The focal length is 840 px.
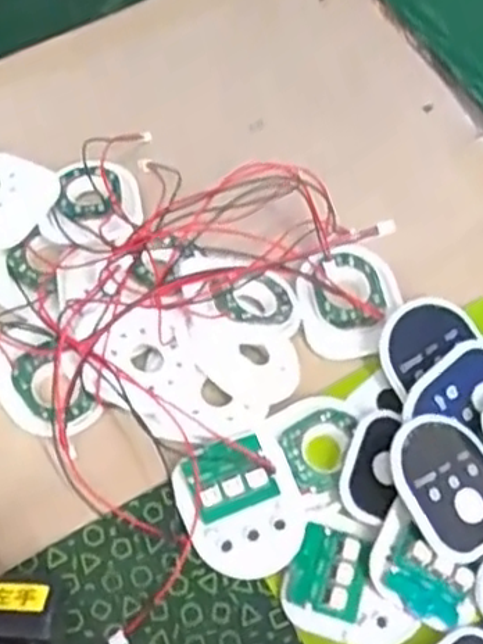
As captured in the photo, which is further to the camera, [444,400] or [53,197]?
[53,197]

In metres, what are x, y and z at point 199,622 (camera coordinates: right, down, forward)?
(-0.017, 0.122, 0.337)

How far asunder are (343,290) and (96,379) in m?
0.13

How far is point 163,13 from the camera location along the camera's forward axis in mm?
469

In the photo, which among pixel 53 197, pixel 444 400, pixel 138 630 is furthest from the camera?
pixel 53 197

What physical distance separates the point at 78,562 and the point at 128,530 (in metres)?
0.02

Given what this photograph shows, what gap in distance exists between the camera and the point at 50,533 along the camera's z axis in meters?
0.34

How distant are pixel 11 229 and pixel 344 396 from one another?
0.585 feet

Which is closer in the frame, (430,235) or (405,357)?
(405,357)

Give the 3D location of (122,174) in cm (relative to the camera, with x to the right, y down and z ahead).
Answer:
(-5.9, -7.4, 41.6)

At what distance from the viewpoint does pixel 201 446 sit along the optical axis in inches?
14.18

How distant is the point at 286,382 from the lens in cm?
37.8

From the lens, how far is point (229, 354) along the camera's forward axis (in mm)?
378

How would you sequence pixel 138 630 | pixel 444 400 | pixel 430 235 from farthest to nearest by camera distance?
pixel 430 235, pixel 444 400, pixel 138 630

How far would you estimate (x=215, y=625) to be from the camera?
338 millimetres

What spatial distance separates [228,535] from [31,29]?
0.31 m

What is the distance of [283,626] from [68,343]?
14.5 centimetres

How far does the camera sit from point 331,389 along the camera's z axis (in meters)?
0.39

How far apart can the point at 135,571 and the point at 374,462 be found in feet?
0.36

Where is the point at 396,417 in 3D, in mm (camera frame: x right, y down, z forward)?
(67, 42, 371)

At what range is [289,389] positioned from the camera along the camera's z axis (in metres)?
0.38

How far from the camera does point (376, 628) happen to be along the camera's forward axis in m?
0.34

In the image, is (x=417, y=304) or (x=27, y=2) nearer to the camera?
(x=417, y=304)
